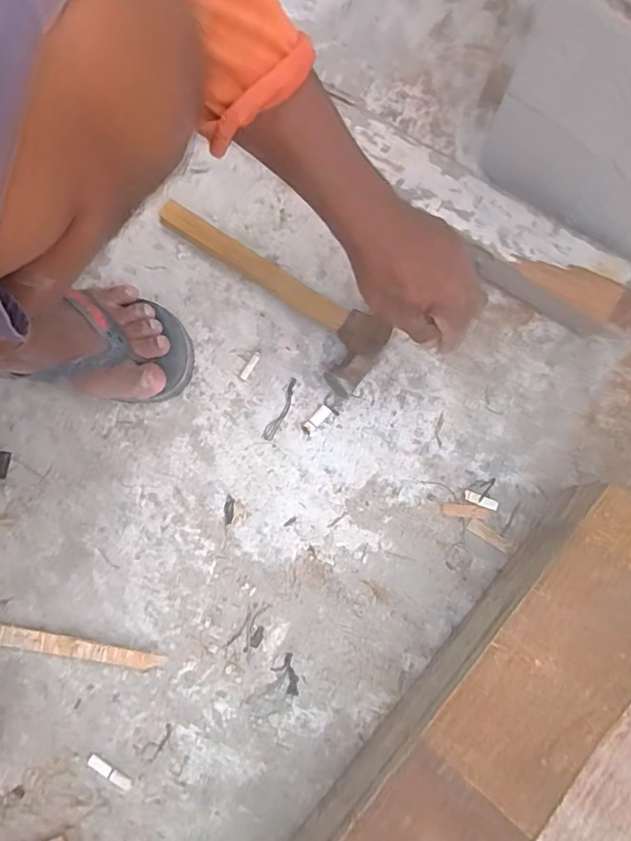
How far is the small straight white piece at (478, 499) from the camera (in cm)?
49.9
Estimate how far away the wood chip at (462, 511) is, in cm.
49.7
